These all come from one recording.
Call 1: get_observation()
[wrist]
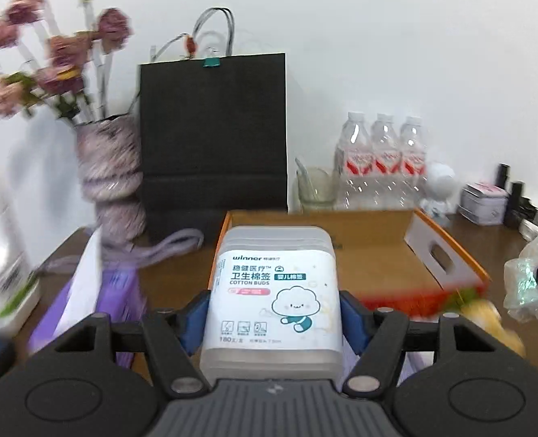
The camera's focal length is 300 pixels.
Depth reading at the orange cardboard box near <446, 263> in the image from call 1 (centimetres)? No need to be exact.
I'd estimate 38 cm.

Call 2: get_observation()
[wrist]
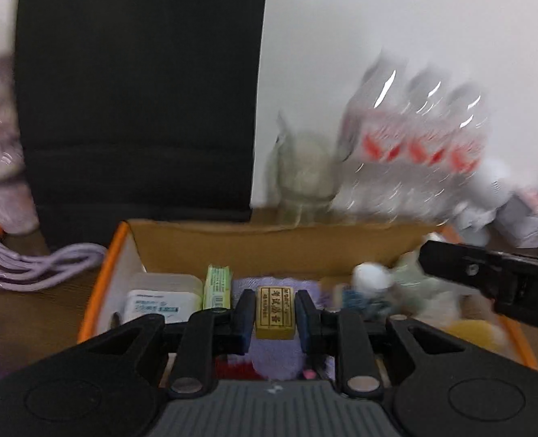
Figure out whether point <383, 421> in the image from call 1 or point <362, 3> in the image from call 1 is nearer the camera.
Point <383, 421> in the image from call 1 is the nearer one.

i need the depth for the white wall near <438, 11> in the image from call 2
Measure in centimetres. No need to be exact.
I'd say 26 cm.

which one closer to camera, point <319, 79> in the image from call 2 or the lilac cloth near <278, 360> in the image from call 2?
It looks like the lilac cloth near <278, 360> in the image from call 2 is nearer.

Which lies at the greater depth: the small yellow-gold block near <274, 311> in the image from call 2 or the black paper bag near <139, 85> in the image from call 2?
The black paper bag, by depth.

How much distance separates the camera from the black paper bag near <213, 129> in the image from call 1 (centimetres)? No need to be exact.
47 cm or so.

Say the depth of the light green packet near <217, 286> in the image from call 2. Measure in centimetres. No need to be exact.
The depth is 23 cm.

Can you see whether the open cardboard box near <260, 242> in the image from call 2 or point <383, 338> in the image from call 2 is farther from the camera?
The open cardboard box near <260, 242> in the image from call 2 is the farther one.

